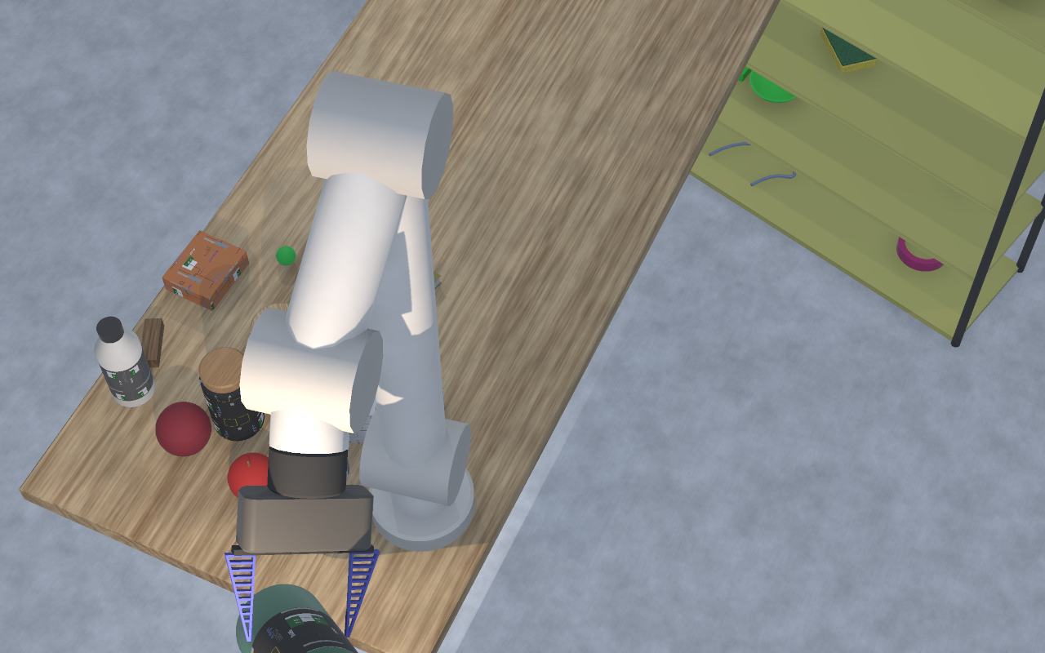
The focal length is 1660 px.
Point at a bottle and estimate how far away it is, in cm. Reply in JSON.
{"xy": [123, 363], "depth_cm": 199.0}
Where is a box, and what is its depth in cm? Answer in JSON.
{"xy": [206, 270], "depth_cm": 214.9}
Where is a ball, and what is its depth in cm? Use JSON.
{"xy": [286, 255], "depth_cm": 216.6}
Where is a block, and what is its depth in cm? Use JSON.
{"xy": [153, 340], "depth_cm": 210.3}
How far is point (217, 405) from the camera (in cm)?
196.5
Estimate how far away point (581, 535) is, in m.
2.875
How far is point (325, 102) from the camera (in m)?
1.411
